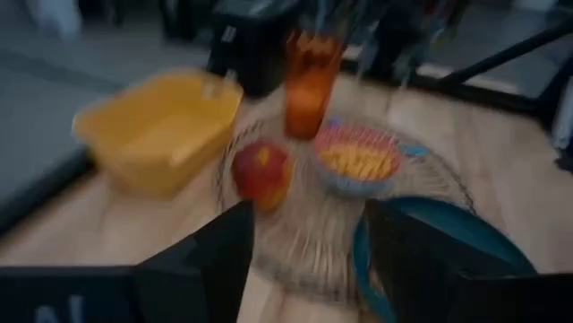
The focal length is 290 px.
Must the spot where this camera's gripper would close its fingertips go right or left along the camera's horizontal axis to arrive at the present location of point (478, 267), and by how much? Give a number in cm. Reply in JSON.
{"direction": "right", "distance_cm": 2.9}

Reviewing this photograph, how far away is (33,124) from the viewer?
183.7cm

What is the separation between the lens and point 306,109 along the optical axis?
0.456 m

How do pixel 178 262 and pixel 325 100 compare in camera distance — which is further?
pixel 325 100

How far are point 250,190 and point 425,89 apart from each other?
1.883 feet

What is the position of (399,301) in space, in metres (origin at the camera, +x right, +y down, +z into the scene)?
(0.032, 0.039, 0.082)

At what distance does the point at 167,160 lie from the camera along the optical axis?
346 mm

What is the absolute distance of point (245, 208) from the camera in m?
0.096

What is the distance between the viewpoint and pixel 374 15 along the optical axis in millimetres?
648

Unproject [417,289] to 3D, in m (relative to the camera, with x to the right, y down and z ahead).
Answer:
(0.032, 0.031, 0.072)

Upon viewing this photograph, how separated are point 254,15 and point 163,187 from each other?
0.334 meters

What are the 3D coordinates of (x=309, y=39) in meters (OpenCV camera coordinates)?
(0.032, -0.195, 0.449)

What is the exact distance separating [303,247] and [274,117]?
27.8 cm

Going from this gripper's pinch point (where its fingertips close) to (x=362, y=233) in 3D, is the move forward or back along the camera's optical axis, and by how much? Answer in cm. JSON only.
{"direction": "forward", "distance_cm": 23.7}

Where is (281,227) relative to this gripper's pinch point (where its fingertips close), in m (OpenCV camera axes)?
(-0.019, 0.059, 0.252)

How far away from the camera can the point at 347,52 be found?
2.670 ft

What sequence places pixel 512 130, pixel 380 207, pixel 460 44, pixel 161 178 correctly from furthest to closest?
1. pixel 460 44
2. pixel 512 130
3. pixel 161 178
4. pixel 380 207

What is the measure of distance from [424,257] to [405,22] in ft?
2.263

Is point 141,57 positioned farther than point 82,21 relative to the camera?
No

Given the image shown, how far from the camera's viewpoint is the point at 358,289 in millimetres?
311

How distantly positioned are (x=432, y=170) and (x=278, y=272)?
311 mm

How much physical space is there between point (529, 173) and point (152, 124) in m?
0.650

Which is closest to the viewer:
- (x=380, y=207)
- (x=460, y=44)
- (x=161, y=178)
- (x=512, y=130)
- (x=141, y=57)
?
(x=380, y=207)

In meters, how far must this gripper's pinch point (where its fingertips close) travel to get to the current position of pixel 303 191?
0.302

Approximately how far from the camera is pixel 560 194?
0.469 meters

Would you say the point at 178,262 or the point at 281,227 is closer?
the point at 178,262

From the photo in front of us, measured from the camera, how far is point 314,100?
44.8cm
